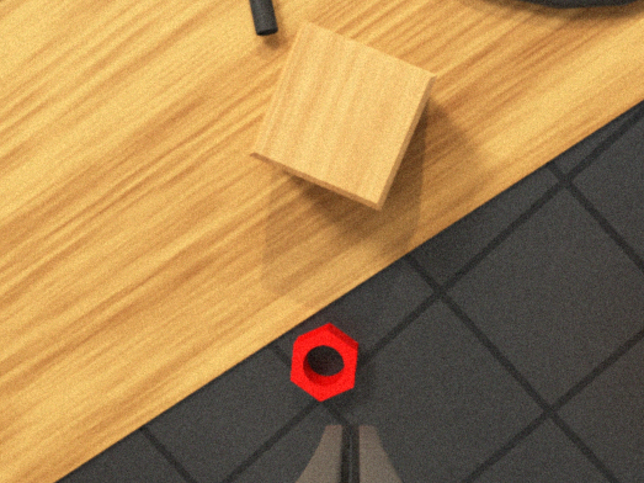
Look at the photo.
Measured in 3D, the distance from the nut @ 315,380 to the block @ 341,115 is 0.09 m.
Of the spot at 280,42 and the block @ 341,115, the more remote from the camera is the spot at 280,42.
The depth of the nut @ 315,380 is 0.20 m.
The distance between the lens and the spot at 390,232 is 0.20 m.
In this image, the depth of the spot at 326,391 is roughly 0.20 m.
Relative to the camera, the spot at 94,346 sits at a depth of 0.21 m.
